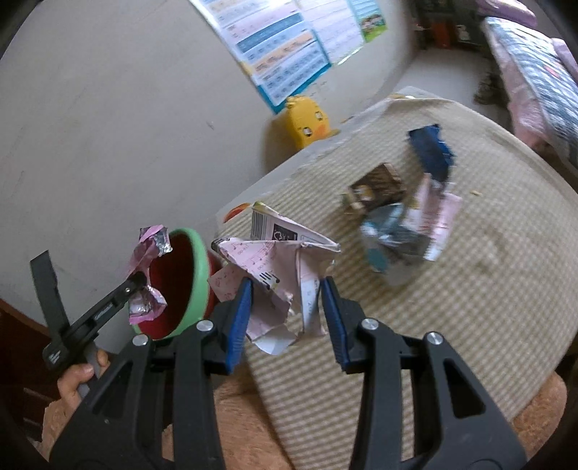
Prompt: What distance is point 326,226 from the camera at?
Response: 29.7 centimetres.

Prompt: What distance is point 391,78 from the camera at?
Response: 108.3 centimetres.

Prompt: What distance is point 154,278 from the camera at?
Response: 45.0 centimetres.

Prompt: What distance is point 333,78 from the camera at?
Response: 78.6 centimetres.

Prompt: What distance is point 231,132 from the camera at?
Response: 60.7 centimetres.

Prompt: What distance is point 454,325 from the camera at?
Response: 15.9 centimetres.

